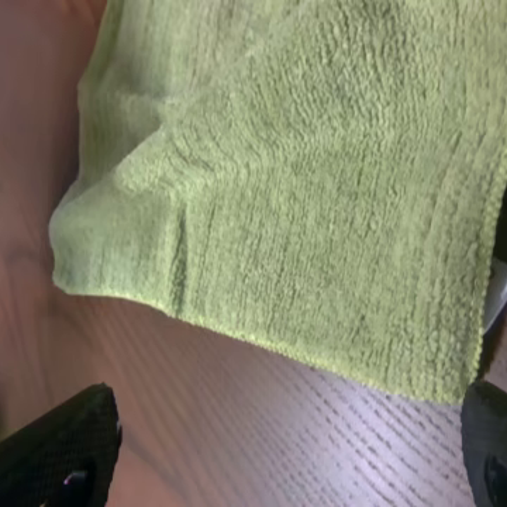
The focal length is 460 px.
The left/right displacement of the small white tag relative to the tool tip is 0.06 m right.
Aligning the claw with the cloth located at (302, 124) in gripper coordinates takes 0.01 m right and 0.04 m up.
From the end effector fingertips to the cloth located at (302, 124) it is 0.12 m.
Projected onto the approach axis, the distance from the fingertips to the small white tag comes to 0.05 m.
